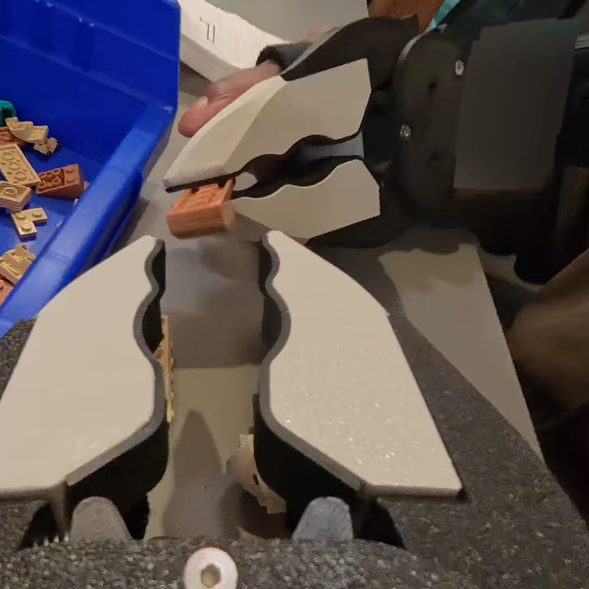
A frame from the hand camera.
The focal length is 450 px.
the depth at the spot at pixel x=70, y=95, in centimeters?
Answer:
23.2
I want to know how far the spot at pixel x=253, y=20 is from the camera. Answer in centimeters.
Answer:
68.1
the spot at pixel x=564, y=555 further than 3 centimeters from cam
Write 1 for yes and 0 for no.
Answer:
1
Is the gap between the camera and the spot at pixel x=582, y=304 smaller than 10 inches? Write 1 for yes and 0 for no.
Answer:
0
